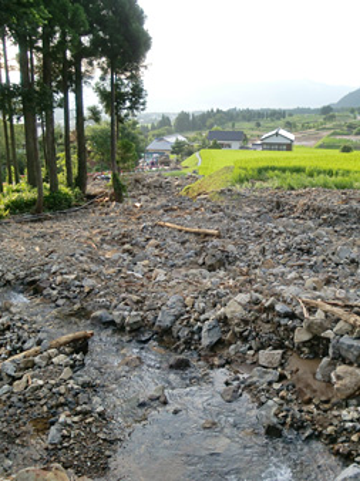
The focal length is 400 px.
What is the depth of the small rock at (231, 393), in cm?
524.2
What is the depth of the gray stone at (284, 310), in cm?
630.1
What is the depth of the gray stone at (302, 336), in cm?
583.6
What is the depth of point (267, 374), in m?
5.496
